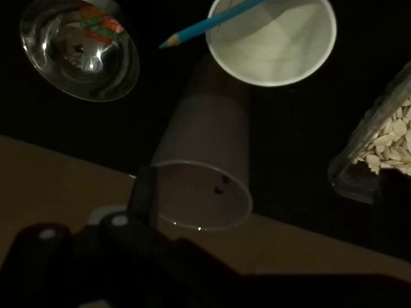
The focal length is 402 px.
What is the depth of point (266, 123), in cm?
49.6
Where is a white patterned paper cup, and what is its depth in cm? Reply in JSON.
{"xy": [290, 52], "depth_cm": 31.6}
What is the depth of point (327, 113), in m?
0.464
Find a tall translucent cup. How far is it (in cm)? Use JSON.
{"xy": [213, 144], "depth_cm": 32.2}
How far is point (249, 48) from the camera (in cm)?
32.8
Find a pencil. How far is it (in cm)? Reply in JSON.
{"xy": [227, 15], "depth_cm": 27.9}
